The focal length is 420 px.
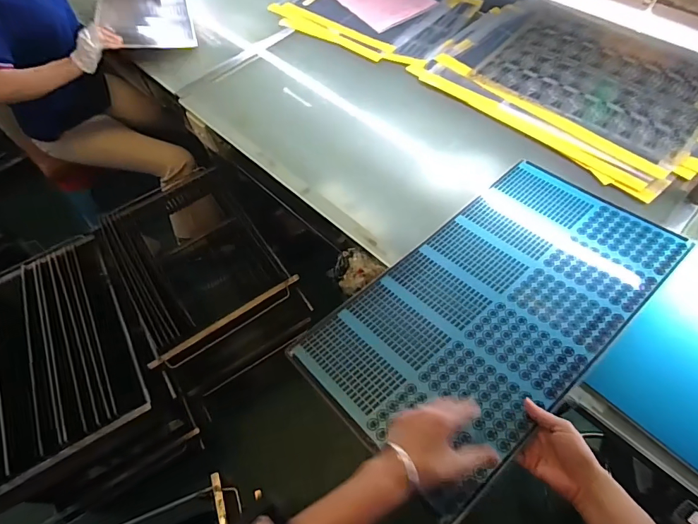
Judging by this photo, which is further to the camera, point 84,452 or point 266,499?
point 266,499

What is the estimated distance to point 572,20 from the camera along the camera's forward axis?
1.15 metres

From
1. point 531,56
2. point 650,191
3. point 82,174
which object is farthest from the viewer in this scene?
point 82,174

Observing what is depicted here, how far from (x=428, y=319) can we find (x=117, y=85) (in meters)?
1.43

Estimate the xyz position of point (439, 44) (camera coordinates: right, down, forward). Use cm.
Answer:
(25.1, -59.4, 115.2)

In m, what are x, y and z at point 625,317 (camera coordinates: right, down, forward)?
(0.428, 0.086, 0.617)

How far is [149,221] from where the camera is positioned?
5.328 feet

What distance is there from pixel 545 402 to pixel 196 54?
4.457ft

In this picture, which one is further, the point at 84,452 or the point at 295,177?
the point at 84,452

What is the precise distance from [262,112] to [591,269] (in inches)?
31.69

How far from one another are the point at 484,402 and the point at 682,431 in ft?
2.59

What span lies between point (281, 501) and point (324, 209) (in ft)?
3.30

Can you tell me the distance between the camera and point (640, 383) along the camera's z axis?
1.02m

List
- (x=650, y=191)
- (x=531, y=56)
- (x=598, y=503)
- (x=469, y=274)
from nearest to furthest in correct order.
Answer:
(x=598, y=503) < (x=469, y=274) < (x=650, y=191) < (x=531, y=56)

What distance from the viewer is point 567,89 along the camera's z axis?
3.239ft

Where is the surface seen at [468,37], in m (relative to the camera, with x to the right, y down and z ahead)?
(0.326, -0.602, 1.130)

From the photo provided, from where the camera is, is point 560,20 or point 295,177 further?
point 560,20

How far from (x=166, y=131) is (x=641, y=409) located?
1.72 meters

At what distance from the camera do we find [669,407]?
980 millimetres

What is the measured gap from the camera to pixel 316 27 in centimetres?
128.0

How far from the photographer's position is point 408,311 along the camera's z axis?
700 millimetres

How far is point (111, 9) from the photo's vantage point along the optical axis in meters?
1.47

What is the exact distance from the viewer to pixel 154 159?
1583 millimetres
